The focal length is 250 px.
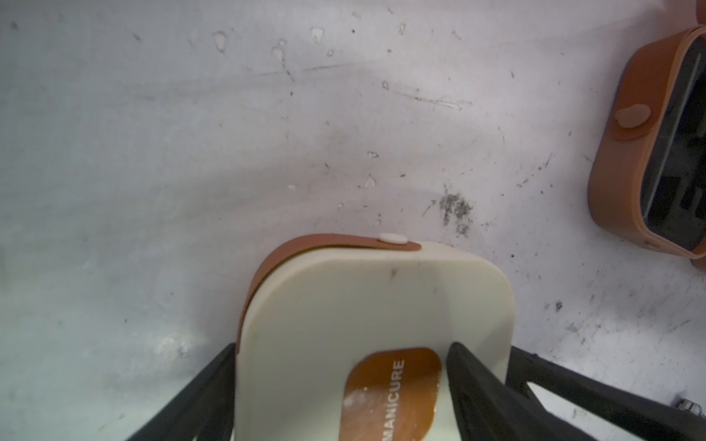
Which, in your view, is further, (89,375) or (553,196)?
(553,196)

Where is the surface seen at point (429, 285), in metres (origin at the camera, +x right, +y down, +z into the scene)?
(0.029, 0.023, 0.088)

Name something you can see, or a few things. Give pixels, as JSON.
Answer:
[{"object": "cream case", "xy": [363, 305]}]

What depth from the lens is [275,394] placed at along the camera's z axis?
0.075 metres

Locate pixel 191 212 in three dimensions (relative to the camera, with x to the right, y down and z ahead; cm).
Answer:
(-5.5, -0.2, 8.7)

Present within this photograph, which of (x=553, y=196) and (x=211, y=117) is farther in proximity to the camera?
(x=553, y=196)

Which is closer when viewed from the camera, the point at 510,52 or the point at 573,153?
the point at 510,52

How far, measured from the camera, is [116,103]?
7.7 centimetres

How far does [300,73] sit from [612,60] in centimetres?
17.5

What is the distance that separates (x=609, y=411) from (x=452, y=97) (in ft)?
0.426

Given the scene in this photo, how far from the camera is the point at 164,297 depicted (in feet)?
0.290

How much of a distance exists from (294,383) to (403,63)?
0.118 meters

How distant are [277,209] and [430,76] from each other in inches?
3.29

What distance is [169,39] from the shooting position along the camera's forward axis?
79mm

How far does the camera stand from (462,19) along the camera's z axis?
0.108m

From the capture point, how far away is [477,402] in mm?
76

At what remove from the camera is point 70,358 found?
83mm

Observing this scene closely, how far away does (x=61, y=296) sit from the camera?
8.0cm
